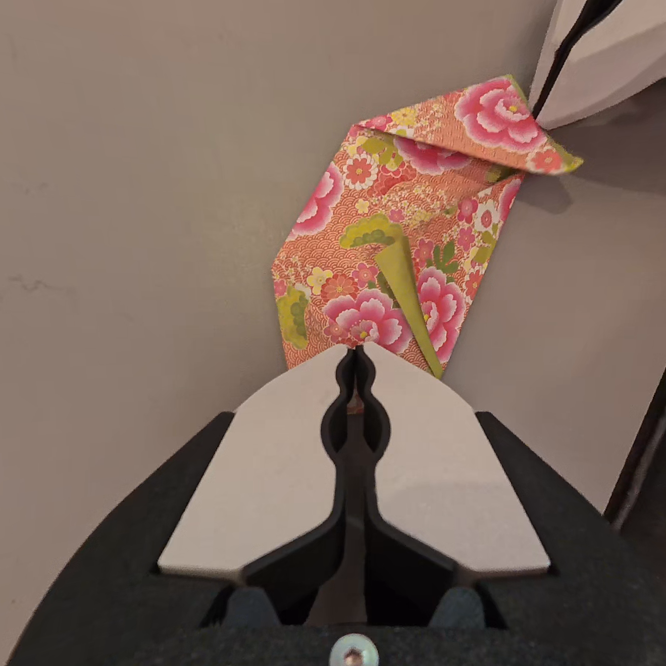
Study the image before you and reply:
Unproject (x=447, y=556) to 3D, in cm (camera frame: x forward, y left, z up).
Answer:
(6.0, -1.8, -3.6)

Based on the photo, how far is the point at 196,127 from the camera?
0.164m

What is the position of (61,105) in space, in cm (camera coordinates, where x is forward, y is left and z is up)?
(17.0, 9.9, 8.2)

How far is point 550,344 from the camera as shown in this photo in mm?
141

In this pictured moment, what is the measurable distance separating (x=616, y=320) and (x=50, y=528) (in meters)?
0.218

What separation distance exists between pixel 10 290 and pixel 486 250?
174 millimetres

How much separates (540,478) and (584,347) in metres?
0.087

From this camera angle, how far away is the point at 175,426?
0.149 meters

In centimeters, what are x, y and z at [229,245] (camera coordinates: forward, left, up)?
(15.7, 3.7, 3.0)

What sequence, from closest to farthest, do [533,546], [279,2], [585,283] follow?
1. [533,546]
2. [585,283]
3. [279,2]

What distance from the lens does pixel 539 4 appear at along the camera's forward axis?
6.20 inches

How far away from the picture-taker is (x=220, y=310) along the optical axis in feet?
0.505

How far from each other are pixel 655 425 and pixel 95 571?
0.213 m

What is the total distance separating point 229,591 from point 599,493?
133 mm

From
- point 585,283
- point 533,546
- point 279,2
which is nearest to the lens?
point 533,546

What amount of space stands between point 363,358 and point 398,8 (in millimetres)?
134

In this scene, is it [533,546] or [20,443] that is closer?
[533,546]

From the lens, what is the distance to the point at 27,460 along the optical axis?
153 millimetres

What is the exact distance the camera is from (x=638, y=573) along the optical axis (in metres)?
0.055

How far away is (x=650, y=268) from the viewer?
0.141 meters

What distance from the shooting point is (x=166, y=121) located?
165 millimetres

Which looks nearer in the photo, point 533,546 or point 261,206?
point 533,546
